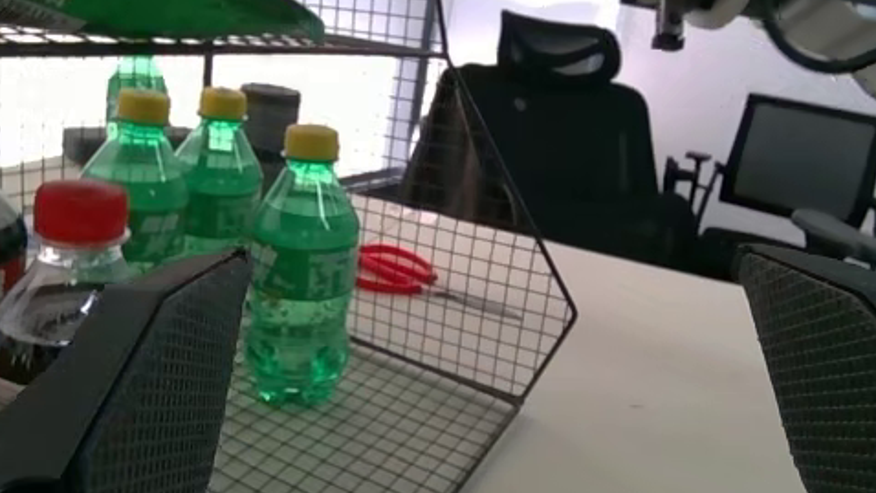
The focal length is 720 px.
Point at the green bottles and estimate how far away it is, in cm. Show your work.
Pixel: (288, 277)
Edge pixels: (297, 404), (310, 124)
Size in the image = √((310 − 297)² + (404 − 124)²) = 280 px
Actual size ≈ 15.7 cm
Depth = focal length × actual size ÷ size in the image = 720 × 15.7 ÷ 280 = 40.4 cm
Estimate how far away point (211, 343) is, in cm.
8.6
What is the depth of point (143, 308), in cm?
7.2
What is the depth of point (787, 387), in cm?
8.9
